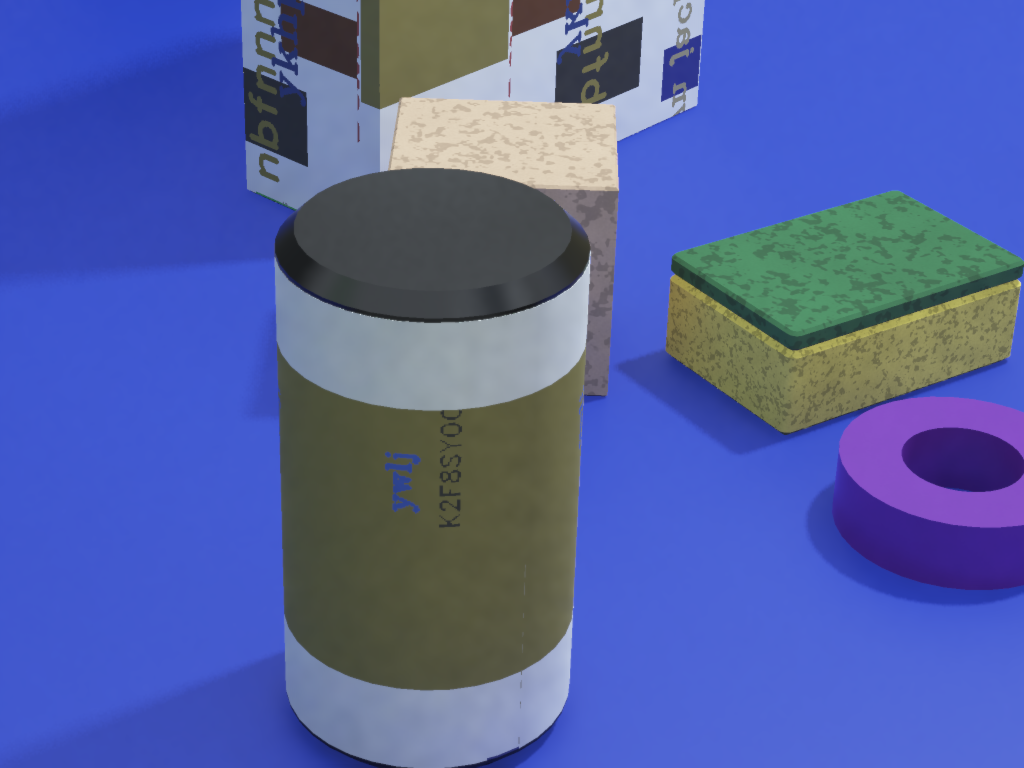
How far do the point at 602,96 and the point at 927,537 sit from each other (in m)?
0.271

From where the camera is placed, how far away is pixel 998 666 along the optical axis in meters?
0.561

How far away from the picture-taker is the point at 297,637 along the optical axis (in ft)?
1.696

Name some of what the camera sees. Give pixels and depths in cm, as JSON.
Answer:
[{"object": "sponge", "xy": [841, 309], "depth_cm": 64.6}]

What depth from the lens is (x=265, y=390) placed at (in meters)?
0.666

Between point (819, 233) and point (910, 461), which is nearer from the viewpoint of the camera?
point (910, 461)

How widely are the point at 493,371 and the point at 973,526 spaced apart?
0.168m

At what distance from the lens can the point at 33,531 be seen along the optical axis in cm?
60.0

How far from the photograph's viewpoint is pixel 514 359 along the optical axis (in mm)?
468

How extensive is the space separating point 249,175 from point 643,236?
0.133m

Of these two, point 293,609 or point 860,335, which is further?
point 860,335

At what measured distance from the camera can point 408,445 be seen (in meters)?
0.473

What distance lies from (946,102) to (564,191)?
275mm

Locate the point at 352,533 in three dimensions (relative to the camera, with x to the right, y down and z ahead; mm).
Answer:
(-33, 31, 488)

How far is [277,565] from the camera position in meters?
0.590

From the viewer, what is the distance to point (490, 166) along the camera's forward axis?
2.114 ft

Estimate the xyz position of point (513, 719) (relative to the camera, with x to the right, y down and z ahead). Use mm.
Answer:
(0, 74, 516)

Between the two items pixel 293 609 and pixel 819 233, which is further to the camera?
pixel 819 233
